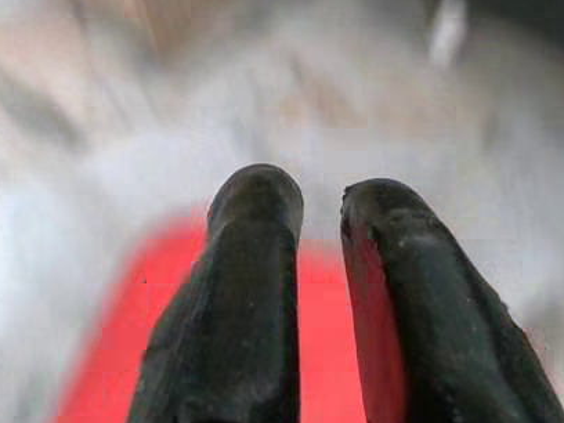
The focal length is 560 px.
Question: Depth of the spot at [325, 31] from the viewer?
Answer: 88.8 centimetres, roughly.

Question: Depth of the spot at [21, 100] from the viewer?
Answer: 83.4 centimetres, roughly.

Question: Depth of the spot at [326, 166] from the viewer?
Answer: 81.2 centimetres, roughly.

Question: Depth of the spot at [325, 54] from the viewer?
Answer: 87.4 centimetres, roughly.

